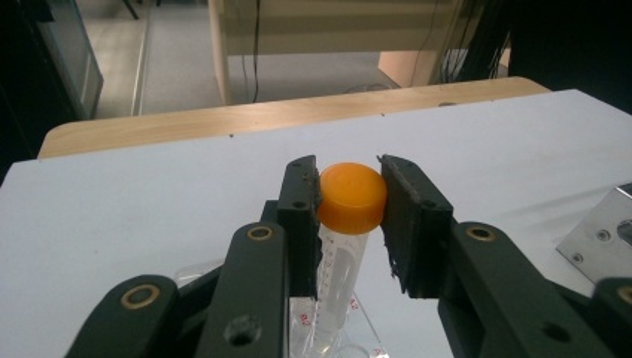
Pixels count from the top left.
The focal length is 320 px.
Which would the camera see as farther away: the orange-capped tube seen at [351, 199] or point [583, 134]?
Point [583, 134]
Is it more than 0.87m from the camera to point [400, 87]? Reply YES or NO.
YES
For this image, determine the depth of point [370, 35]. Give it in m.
1.55m
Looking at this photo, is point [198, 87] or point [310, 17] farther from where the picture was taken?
Point [198, 87]
